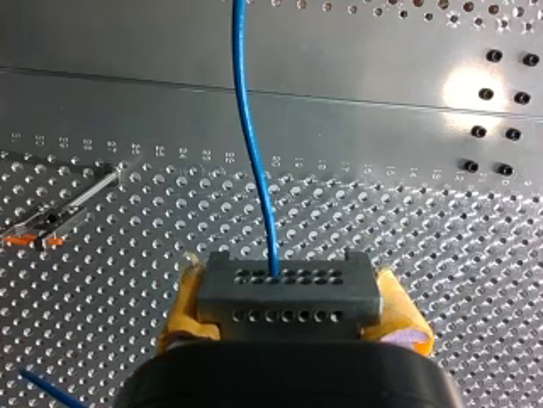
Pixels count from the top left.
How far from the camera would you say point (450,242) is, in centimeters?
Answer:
45.9
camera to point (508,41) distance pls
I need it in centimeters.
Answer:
41.0
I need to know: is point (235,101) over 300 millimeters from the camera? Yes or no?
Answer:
Yes.
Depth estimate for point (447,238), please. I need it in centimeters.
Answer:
45.8
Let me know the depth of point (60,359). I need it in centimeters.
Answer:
49.7
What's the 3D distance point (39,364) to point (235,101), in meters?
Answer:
0.318
